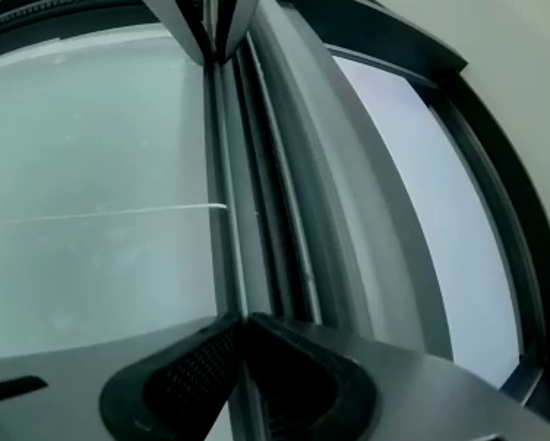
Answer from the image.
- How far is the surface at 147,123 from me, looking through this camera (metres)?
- 0.195 m.
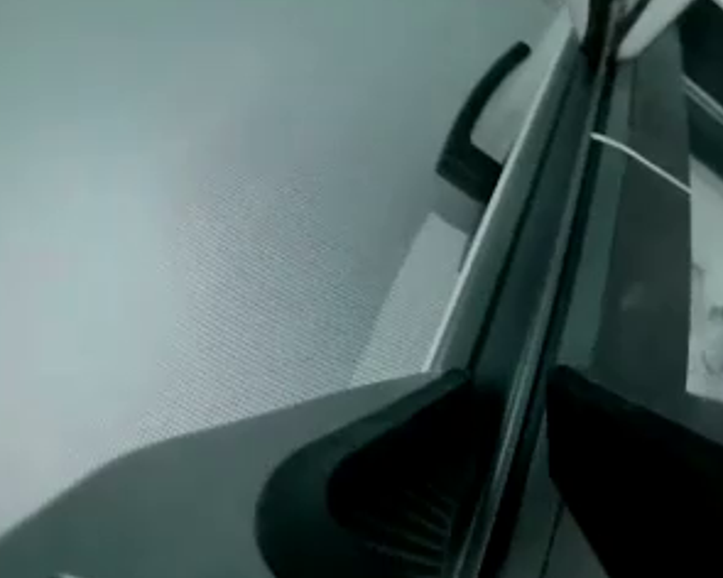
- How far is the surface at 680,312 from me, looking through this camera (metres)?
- 0.138 m.
